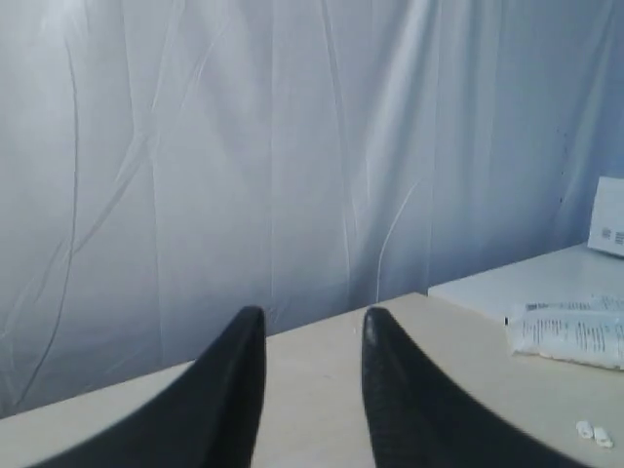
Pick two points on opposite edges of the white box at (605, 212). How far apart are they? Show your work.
Actual span ≈ 21.4 cm
Opposite edges: (605, 176), (605, 253)
Span in the image = 253 - 176 = 77 px
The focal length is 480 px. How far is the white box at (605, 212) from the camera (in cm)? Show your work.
Distance = focal length × actual span / span in the image = 480 × 21.4 / 77 = 133.4 cm
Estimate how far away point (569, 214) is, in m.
1.64
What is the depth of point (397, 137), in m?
1.15
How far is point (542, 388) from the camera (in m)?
0.76
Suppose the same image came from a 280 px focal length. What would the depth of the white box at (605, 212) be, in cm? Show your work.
Distance = focal length × actual span / span in the image = 280 × 21.4 / 77 = 77.8 cm
